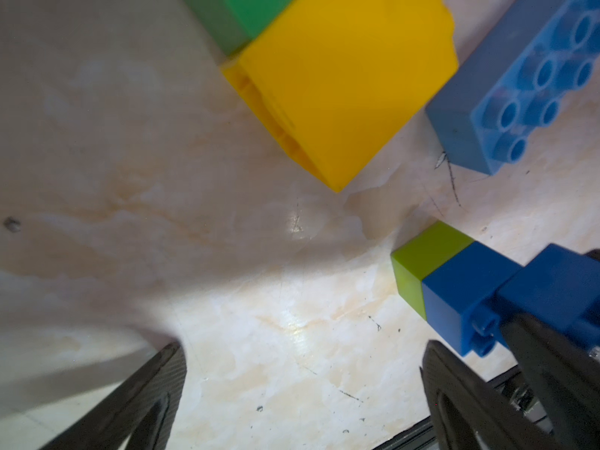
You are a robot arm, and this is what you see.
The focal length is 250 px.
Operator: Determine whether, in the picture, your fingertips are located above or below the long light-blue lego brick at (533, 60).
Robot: Below
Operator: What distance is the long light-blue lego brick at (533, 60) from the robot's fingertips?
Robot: Around 4.9 inches
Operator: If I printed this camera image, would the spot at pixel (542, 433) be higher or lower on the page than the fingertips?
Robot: Lower
